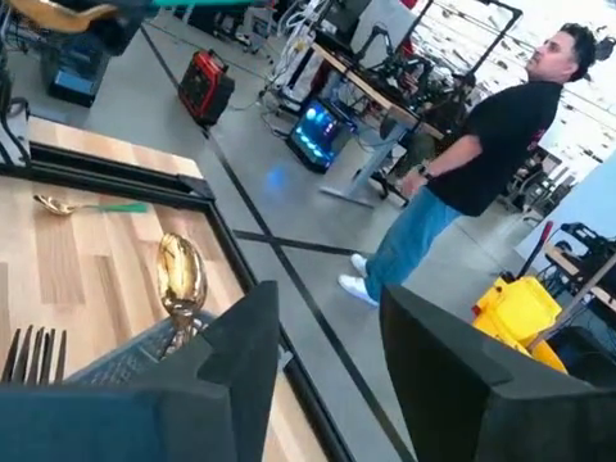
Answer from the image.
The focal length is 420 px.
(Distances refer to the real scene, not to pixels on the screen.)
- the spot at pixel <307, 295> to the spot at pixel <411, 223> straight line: 2.1 feet.
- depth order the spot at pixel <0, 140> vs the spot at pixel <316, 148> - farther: The spot at pixel <316, 148>.
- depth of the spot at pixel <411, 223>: 6.8 feet.
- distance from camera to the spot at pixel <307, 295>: 6.9 feet.
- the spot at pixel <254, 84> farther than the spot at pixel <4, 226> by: 14.2 feet.
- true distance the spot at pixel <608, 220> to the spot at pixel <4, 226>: 17.0 feet.
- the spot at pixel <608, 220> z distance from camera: 14.2 feet.
